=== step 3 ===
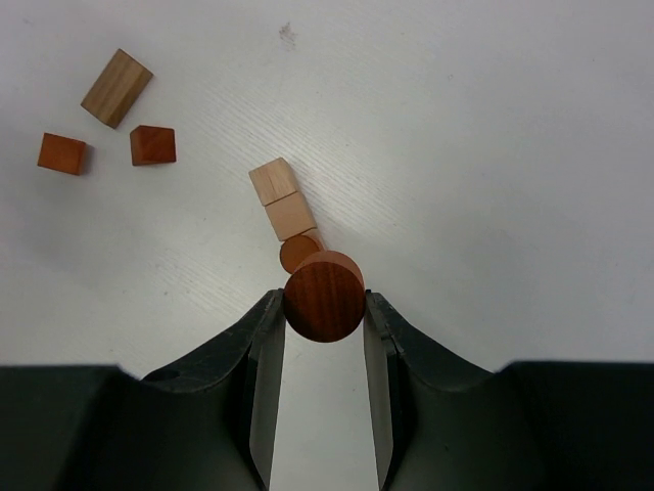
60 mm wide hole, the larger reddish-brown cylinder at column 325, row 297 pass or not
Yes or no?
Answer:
Yes
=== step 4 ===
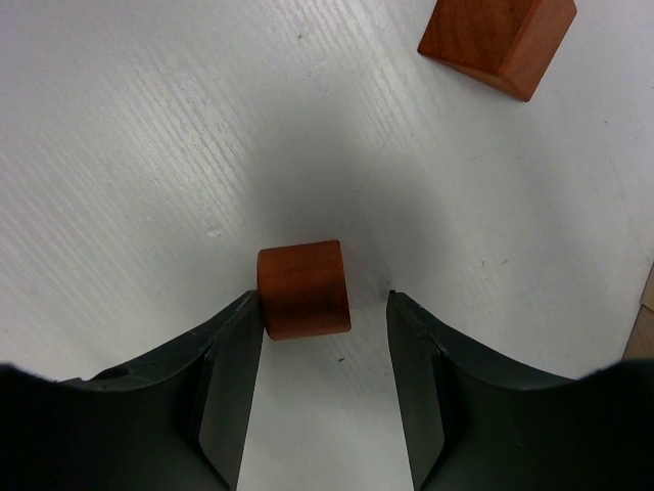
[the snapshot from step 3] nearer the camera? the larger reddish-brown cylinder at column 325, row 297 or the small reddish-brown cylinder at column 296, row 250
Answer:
Should be the larger reddish-brown cylinder.
